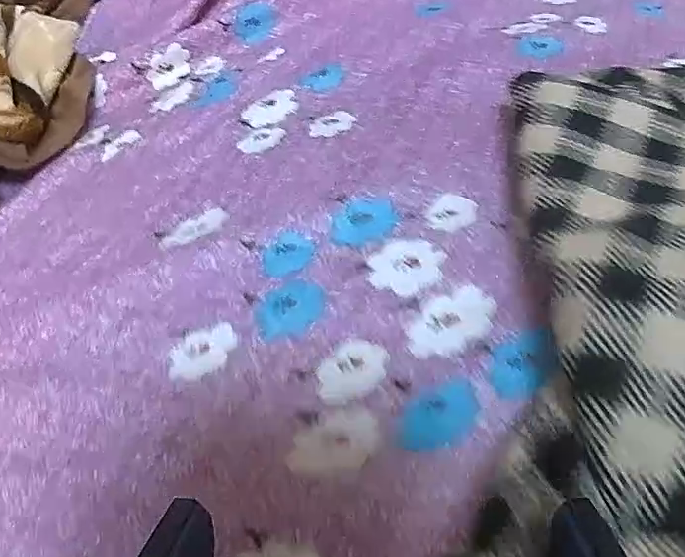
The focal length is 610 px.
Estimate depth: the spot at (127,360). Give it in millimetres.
Approx. 189 millimetres.

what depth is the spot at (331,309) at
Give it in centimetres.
Approx. 18.9 centimetres.

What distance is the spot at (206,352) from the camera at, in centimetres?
Approx. 18.6 centimetres.

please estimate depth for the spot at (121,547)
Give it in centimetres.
Approx. 14.4 centimetres.

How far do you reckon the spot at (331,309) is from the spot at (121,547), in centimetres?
Approx. 9.4 centimetres.

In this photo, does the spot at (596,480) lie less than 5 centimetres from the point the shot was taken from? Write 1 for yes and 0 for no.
0

